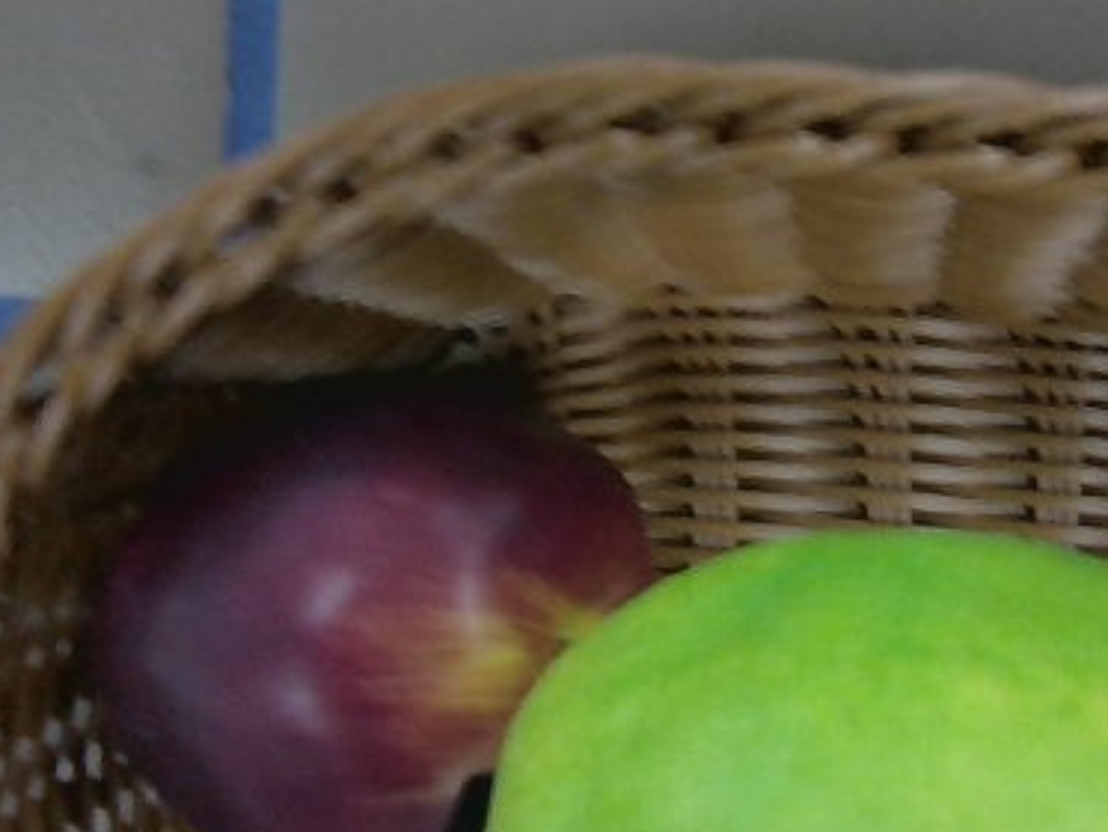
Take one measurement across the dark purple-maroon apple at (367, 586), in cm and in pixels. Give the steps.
Actual size ≈ 7.8 cm
Opposite edges: (189, 819), (504, 409)
Size in the image = sqrt((504 - 189)^2 + (819 - 409)^2) = 517 px
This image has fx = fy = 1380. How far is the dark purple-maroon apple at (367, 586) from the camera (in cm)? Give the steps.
Depth = focal length * actual size / size in the image = 1380 * 7.8 / 517 = 20.8 cm
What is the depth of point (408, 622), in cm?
20.1
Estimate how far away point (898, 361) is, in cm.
25.5
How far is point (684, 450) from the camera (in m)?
0.257
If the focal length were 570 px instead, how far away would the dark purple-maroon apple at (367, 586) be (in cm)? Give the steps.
Depth = focal length * actual size / size in the image = 570 * 7.8 / 517 = 8.6 cm
